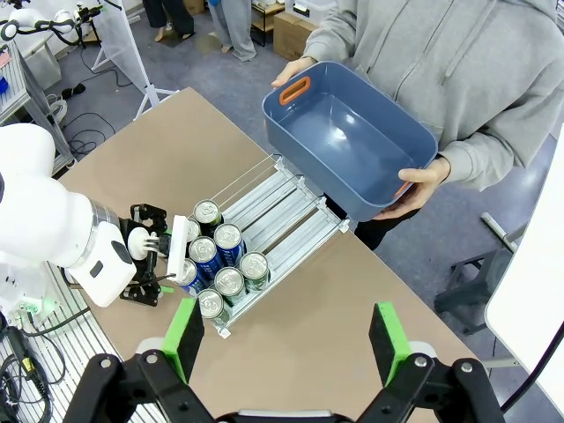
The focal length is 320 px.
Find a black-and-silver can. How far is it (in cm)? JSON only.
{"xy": [208, 216], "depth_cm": 61.2}
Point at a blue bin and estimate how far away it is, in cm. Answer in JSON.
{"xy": [331, 123], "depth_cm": 61.8}
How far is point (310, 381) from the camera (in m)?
0.603
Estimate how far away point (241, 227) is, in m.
0.730
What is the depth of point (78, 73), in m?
2.191
